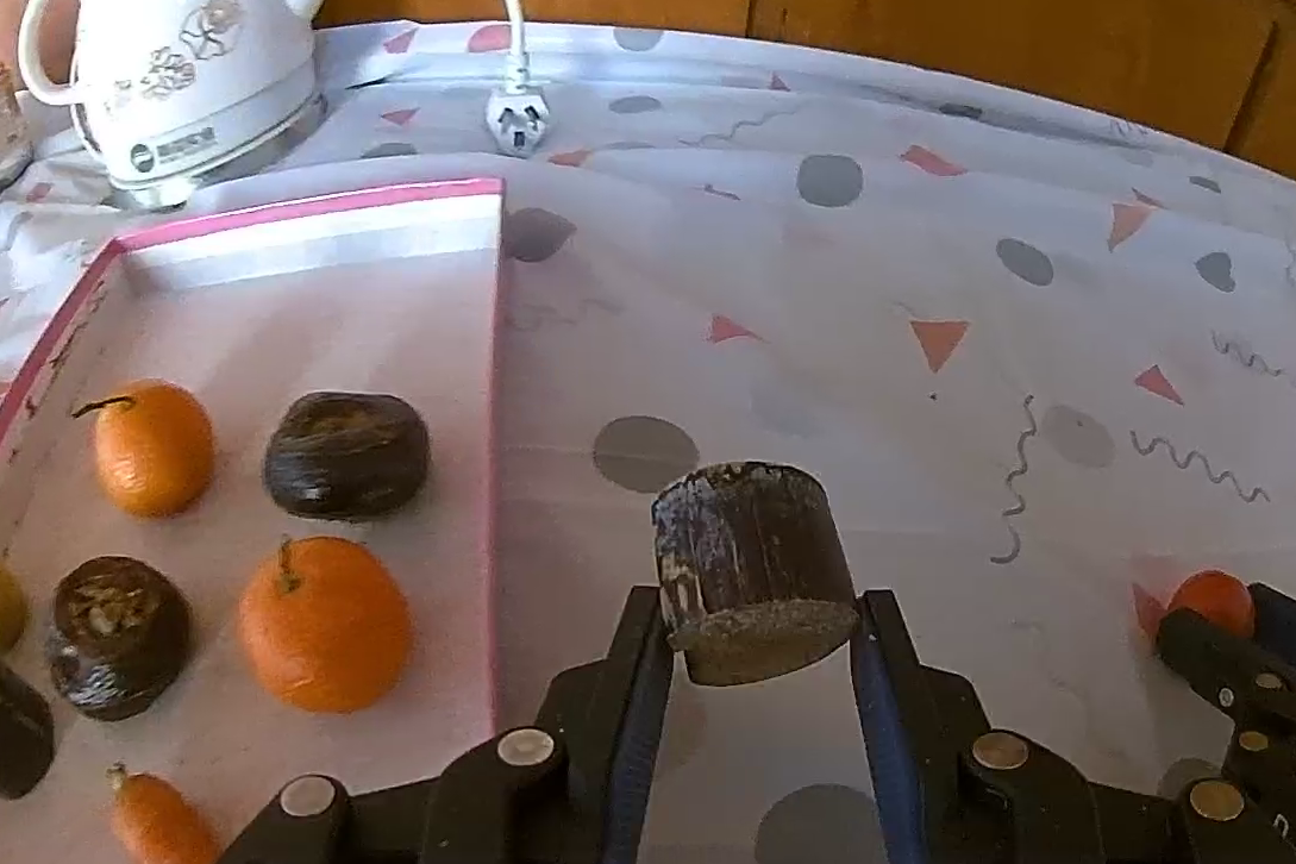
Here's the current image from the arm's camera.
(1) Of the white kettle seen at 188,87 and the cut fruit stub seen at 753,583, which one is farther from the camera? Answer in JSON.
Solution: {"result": "white kettle"}
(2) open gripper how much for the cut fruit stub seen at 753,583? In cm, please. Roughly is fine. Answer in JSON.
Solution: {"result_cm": 3}
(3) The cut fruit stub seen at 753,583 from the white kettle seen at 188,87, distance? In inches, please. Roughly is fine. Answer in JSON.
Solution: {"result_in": 15}
